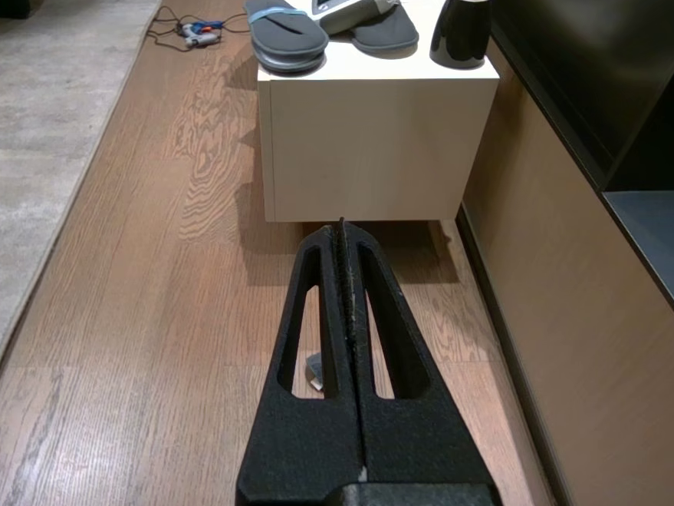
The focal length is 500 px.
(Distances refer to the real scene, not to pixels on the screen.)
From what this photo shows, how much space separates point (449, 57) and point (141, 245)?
2.371ft

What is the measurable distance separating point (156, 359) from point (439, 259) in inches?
24.40

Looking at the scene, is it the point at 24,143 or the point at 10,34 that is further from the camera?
the point at 10,34

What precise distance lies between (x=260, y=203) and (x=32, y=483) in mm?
723

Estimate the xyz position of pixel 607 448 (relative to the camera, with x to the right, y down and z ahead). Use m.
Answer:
(0.333, 0.242, 0.630)

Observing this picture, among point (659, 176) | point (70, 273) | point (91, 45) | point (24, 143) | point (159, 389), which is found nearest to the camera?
point (659, 176)

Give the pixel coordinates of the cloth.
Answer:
(315, 365)

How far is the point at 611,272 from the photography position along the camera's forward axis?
0.620 metres

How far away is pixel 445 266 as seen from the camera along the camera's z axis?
1.081 meters

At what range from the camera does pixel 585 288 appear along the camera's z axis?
2.214 ft

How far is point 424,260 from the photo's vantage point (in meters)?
1.087

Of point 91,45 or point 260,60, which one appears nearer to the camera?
point 260,60

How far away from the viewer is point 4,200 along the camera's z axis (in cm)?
111.2

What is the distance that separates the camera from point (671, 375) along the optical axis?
0.527 metres

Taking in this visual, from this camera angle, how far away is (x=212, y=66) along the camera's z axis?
1637 mm

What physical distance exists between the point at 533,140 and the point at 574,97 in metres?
0.090

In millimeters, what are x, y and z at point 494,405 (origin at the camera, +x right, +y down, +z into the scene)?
(265, 258, 858)

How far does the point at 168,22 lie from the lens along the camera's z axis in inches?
73.09
